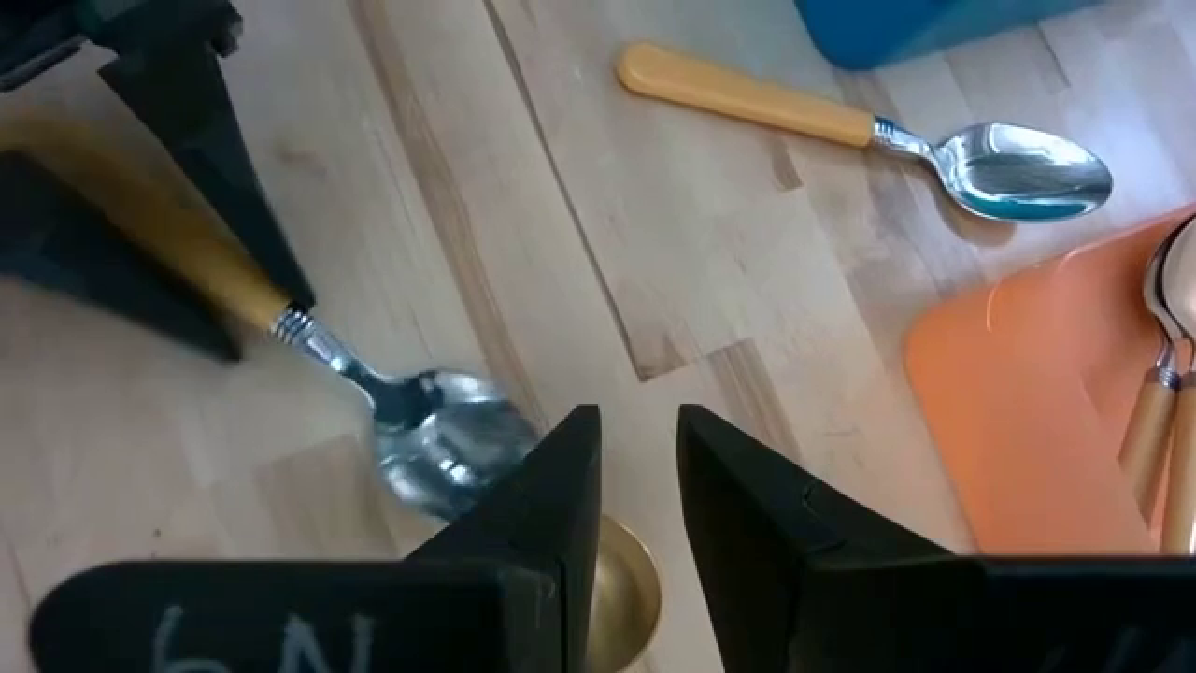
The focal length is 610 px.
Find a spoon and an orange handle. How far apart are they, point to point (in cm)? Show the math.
Spoon: pixel (1019, 174), depth ≈ 22.0 cm
Orange handle: pixel (1144, 445), depth ≈ 20.3 cm
Offset across the image ≈ 10.1 cm
Depth offset = 22.0 - 20.3 = 1.7 cm
Distance = √(offset across the image² + depth offset²) = √(10.1² + 1.7²) = 10.2 cm
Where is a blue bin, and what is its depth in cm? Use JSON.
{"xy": [869, 34], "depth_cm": 21.7}
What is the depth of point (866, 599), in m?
0.051
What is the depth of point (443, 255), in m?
0.193
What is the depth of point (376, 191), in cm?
19.2
